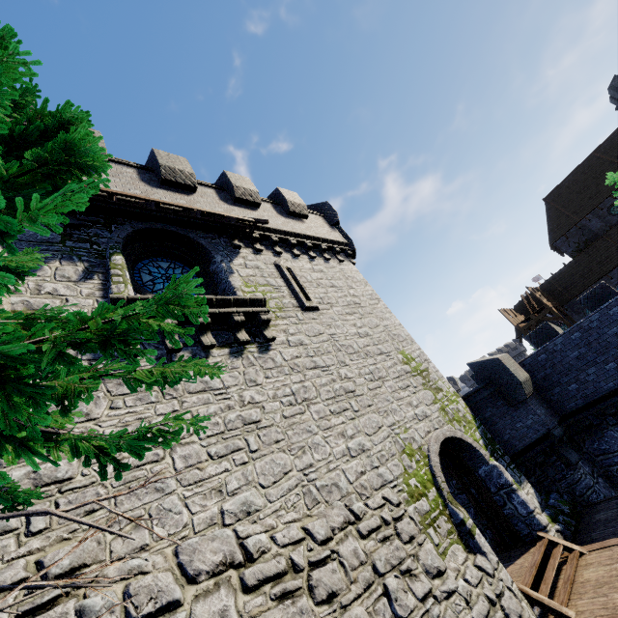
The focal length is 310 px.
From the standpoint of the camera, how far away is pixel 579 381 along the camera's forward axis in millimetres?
12516

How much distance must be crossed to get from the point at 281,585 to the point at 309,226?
552 inches

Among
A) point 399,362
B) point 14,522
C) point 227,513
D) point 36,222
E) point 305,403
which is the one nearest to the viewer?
point 36,222

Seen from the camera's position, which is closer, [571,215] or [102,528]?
[102,528]

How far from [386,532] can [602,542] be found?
22.4 ft

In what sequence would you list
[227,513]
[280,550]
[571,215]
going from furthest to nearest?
[571,215], [227,513], [280,550]

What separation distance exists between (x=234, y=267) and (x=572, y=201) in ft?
137

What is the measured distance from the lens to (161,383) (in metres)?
2.48

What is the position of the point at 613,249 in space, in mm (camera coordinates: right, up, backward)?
(29563, 5763, -29984)

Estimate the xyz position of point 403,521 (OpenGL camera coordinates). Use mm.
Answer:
(2136, -4832, -7012)

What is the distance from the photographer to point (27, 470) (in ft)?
15.2

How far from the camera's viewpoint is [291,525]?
574 cm

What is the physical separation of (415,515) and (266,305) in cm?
677

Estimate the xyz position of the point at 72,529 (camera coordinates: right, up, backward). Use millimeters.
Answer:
(-3402, -3180, -4453)

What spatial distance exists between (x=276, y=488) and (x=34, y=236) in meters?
8.24

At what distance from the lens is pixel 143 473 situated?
5.35m

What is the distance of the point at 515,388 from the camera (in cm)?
1227

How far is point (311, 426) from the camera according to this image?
7.83 m

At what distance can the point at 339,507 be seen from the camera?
21.6 ft

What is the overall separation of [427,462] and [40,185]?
1022cm

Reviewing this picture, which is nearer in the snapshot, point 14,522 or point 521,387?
point 14,522

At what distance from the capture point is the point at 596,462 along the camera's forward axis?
1257cm

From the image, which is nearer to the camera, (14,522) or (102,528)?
(102,528)
